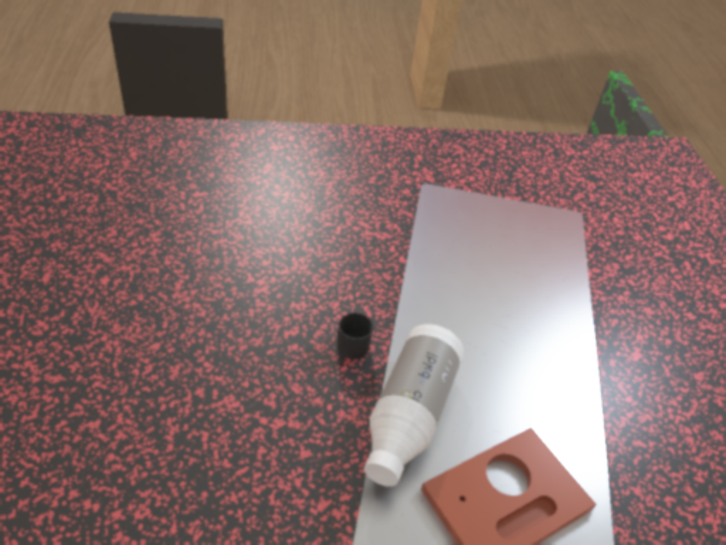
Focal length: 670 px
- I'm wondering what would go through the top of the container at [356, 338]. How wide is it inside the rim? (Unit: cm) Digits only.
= 3.3
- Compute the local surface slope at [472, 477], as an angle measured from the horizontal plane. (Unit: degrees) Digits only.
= 0
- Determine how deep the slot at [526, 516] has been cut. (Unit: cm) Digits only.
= 0.9
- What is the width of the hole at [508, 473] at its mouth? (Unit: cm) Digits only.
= 4.0
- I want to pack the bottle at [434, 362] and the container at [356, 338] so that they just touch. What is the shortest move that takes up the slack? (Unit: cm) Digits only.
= 3.4
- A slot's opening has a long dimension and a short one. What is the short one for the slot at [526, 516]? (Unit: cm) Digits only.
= 1.8
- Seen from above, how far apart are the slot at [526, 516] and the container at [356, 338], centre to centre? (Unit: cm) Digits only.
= 23.3
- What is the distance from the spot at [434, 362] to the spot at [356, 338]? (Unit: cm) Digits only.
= 8.5
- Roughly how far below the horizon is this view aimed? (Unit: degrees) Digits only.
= 44
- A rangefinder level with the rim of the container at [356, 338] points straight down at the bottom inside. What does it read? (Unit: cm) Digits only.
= 3.0
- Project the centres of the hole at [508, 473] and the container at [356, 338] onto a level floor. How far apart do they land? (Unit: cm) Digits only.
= 19.7
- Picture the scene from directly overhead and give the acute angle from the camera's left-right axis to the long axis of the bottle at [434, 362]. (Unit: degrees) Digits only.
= 68
